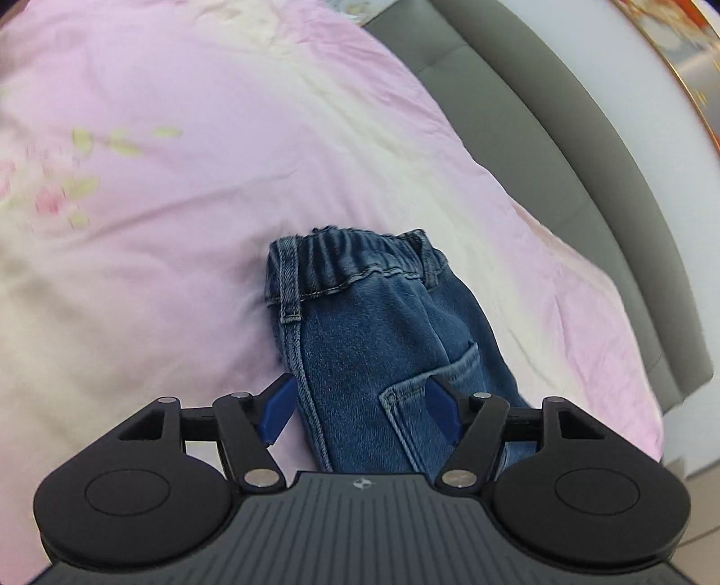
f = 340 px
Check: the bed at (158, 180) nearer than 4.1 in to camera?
No.

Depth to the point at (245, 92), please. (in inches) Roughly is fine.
Approximately 11 in.

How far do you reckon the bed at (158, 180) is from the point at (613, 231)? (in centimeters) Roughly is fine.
Approximately 117 cm.

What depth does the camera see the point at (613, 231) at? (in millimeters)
Approximately 840 mm.

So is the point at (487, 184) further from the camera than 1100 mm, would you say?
No.

